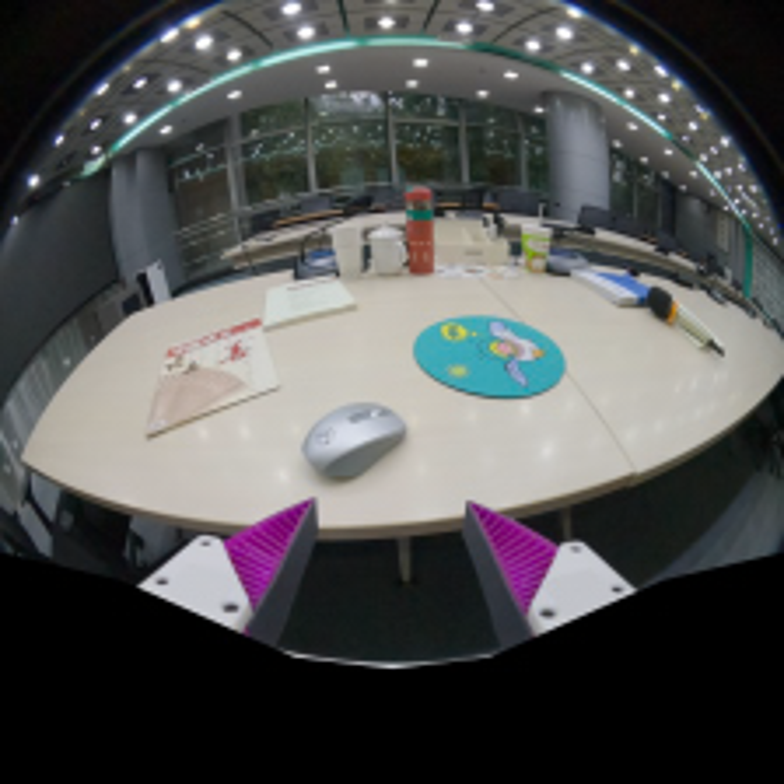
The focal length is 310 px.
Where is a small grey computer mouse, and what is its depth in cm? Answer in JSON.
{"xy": [348, 439], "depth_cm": 25.8}
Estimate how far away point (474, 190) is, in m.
2.689
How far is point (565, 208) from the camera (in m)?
3.203
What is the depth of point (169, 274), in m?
3.793
